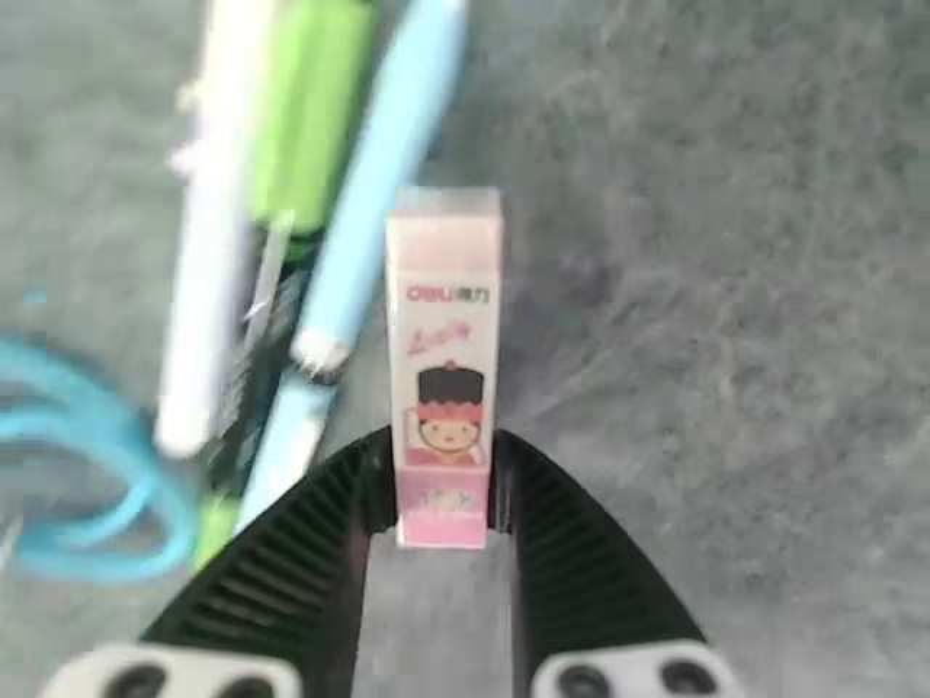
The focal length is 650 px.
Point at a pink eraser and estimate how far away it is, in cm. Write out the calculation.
Pixel: (443, 364)
Opposite edges: (390, 368), (496, 368)
Apparent size = 496 - 390 = 106 px
True size ≈ 1.7 cm
Depth = focal length × true size / apparent size = 650 × 1.7 / 106 = 10.4 cm
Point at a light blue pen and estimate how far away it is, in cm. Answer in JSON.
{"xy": [371, 189], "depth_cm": 12.4}
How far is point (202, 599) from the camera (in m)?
0.083
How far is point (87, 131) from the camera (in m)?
0.134
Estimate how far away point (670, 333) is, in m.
0.148
